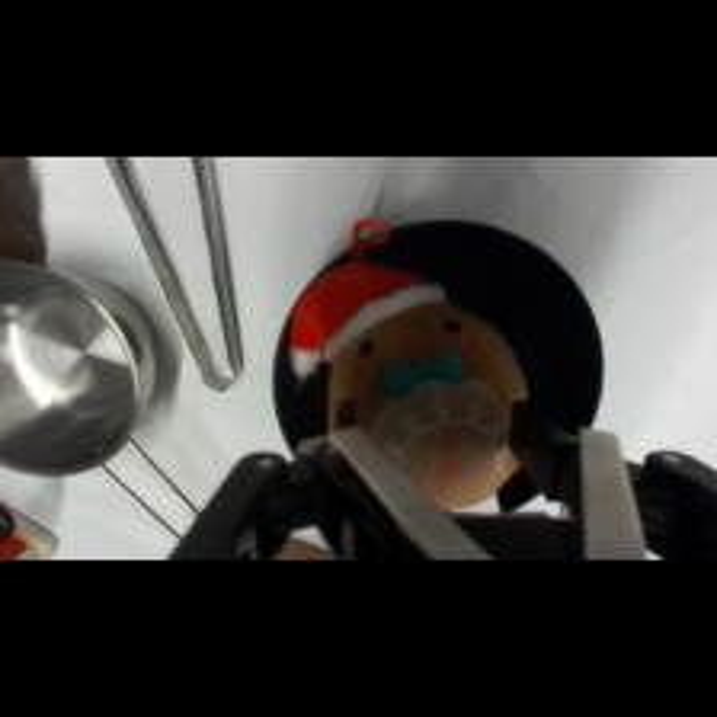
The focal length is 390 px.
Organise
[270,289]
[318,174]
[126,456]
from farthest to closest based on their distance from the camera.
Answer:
[126,456]
[270,289]
[318,174]

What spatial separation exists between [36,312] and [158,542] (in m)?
0.20

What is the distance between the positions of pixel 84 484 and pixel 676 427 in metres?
0.44

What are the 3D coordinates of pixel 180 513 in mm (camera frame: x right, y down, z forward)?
(-142, 119, 306)

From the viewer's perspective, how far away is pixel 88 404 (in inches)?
10.97

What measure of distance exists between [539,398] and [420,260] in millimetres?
111

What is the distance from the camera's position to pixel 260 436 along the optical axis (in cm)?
28.6

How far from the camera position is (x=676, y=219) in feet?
0.78

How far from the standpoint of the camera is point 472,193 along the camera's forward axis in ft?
0.77

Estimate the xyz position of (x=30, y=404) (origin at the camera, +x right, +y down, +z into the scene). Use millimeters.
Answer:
(-230, 29, 270)

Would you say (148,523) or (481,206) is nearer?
(481,206)

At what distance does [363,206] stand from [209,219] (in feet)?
0.31

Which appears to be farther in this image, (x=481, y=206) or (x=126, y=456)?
(x=126, y=456)

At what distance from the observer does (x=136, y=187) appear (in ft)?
0.78

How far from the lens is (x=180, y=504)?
0.30 m

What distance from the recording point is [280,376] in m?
0.20

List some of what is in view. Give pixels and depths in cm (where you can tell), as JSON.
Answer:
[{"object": "black bowl", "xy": [552, 312], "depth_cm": 21.1}, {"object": "flat brown gingerbread-man ornament", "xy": [430, 401]}, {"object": "silver pot", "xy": [56, 376], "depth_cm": 27.3}]

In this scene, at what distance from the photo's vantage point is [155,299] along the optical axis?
0.26 metres
